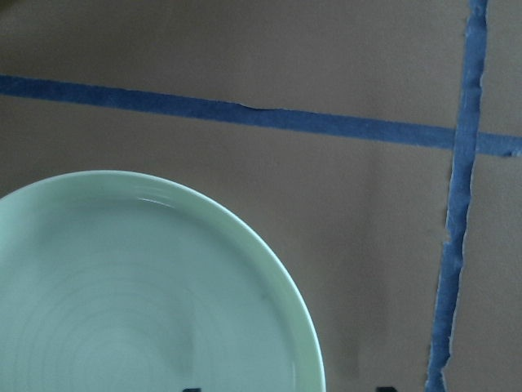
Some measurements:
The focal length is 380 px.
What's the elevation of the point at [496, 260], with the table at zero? 0.0 inches
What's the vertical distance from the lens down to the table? 7.0 inches
